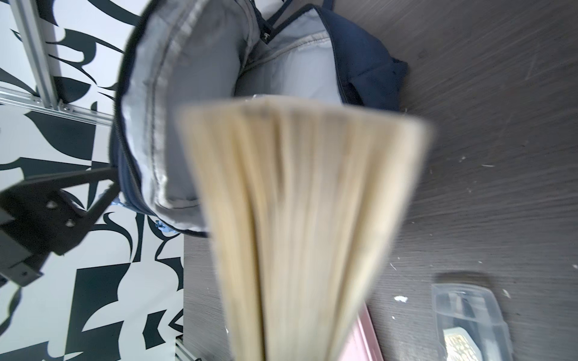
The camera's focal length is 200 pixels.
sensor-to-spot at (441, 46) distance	20.7 cm
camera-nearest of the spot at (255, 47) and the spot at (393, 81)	the spot at (393, 81)
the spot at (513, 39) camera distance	17.0 cm
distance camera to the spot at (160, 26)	17.1 cm
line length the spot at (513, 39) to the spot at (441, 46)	5.1 cm
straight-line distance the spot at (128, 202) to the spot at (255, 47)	25.5 cm
